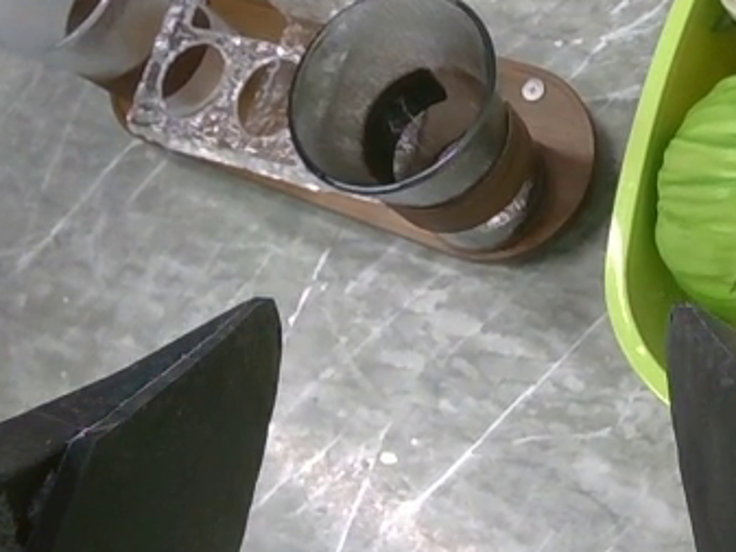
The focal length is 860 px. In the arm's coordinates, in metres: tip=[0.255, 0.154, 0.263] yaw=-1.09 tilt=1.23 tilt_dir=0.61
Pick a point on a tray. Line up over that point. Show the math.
Tray: pixel (697, 51)
Spot straight below the gripper: (686, 434)
Error right in the picture ≈ 0.024 m
Error up in the picture ≈ 0.149 m
Picture right, in the arm's axes = (cos(yaw), sin(yaw)) = (cos(-1.09), sin(-1.09)) = (0.462, -0.887)
Picture up, in the arm's axes = (-sin(yaw), cos(yaw)) = (0.887, 0.462)
Move = error right × picture right + error up × picture up = 0.024 × (0.462, -0.887) + 0.149 × (0.887, 0.462) = (0.143, 0.048) m
Target = tip + move = (0.255, 0.154) + (0.143, 0.048) = (0.398, 0.202) m
Distance to move = √(0.143² + 0.048²) = 0.151 m
Lined up already (within 0.02 m)? 0.151 ≥ 0.02, so no
